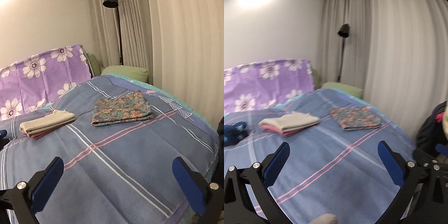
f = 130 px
The distance of the blue checked cover seen at (128, 155) from the plain white wall seen at (19, 35) is about 151 centimetres.
The distance of point (189, 28) from the green pillow seen at (128, 71) is about 59 centimetres.
The distance of point (213, 84) from point (167, 130) is about 52 centimetres.
The distance of point (138, 34) from point (81, 66) is about 64 centimetres.
The distance of point (152, 18) from point (24, 21) is about 128 centimetres.
The range from the camera to the green pillow seen at (128, 71) is 105 centimetres.
From the camera's viewpoint, the closer of the blue checked cover seen at (128, 155) and point (152, 18) is the blue checked cover seen at (128, 155).
The distance between the lens and the plain white wall seen at (19, 35) is 97 centimetres.
